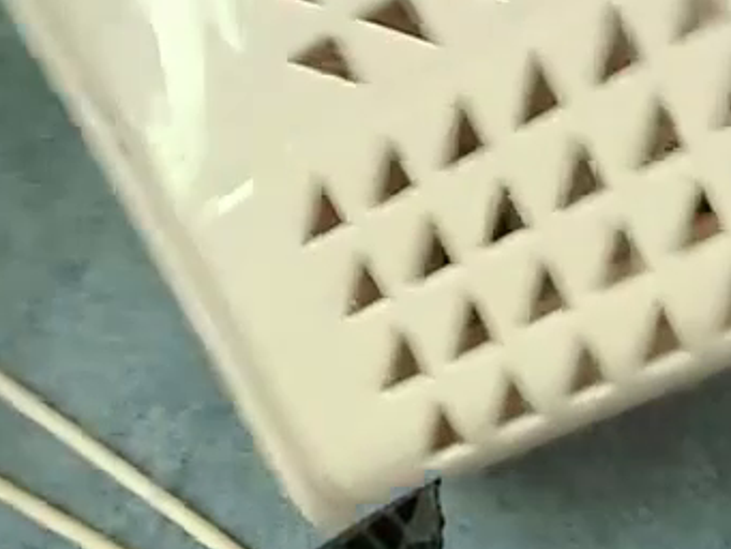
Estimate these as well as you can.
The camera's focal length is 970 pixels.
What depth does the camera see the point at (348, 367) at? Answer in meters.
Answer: 0.190
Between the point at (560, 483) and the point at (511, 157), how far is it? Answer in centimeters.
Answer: 10.4
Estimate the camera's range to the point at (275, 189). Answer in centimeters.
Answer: 19.1
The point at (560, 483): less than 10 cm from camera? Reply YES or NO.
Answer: NO
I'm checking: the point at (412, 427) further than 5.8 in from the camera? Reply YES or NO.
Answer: YES
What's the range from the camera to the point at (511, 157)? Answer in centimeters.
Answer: 17.6
